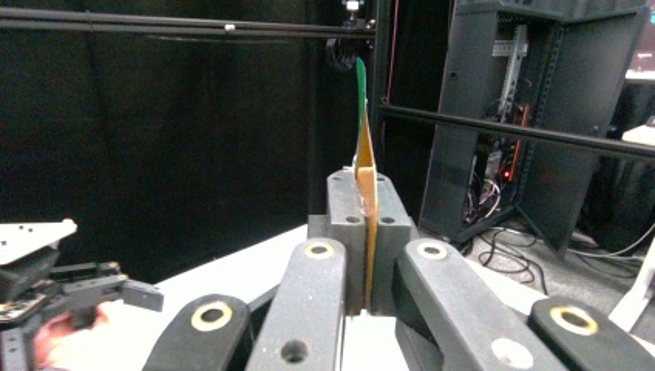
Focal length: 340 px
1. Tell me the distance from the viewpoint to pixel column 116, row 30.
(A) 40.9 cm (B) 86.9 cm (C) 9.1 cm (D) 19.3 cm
B
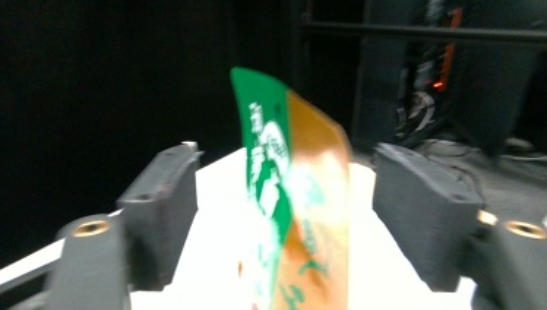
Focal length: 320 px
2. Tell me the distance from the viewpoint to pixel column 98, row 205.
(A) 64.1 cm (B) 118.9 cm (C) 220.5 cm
B
